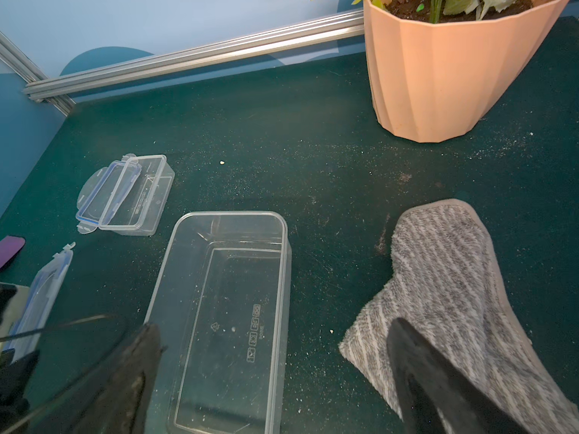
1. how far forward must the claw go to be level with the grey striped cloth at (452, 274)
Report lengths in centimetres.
14.6 cm
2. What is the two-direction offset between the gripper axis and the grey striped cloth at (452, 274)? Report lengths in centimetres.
right: 19.2 cm, down: 10.4 cm
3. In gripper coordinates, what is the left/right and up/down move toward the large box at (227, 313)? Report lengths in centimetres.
left: 5.6 cm, down: 19.9 cm
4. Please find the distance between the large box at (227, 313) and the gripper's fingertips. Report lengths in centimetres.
27.2 cm
